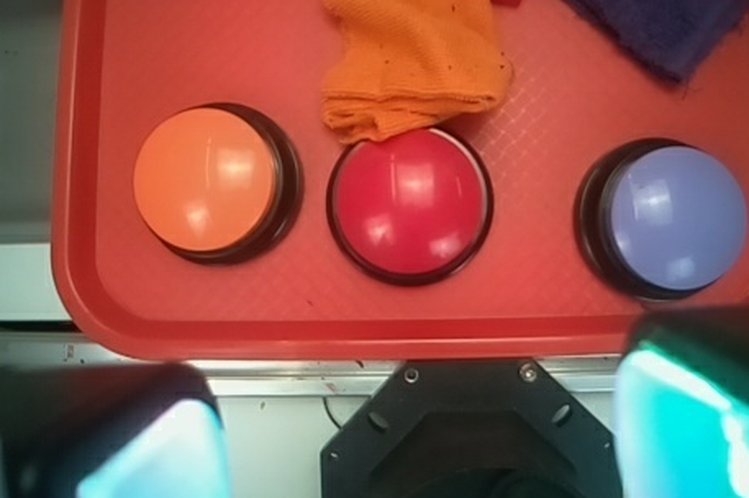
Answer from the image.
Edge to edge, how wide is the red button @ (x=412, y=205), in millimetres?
Around 80 mm.

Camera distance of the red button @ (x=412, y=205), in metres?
Around 0.259 m.

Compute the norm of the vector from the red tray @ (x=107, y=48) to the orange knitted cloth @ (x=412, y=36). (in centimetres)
Around 18.3 cm.

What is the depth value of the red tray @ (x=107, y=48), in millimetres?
Around 303 mm.

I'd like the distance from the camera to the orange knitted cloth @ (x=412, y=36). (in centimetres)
Around 26.0 cm.

